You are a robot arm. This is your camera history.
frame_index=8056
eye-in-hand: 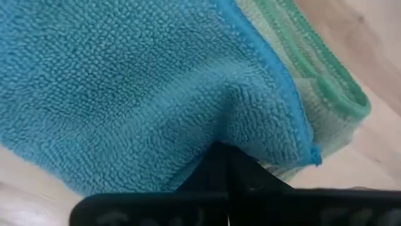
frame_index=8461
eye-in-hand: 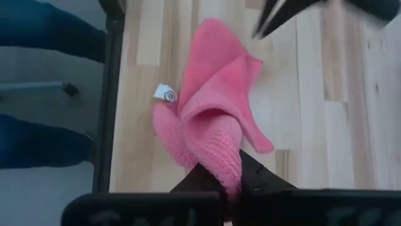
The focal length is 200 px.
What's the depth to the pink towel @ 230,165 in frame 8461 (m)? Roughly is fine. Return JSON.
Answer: {"result_m": 0.08}
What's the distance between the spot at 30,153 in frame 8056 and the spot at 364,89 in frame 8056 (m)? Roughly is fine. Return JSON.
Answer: {"result_m": 0.23}
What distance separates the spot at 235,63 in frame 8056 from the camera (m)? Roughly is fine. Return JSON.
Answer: {"result_m": 0.10}
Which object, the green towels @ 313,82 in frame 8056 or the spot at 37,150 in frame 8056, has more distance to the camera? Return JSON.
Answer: {"result": "green towels @ 313,82 in frame 8056"}
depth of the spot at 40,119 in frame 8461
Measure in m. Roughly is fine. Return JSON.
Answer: {"result_m": 0.98}
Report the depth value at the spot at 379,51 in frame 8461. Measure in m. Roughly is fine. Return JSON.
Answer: {"result_m": 0.36}
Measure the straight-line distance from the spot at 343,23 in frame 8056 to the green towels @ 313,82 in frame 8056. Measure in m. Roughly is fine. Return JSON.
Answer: {"result_m": 0.05}
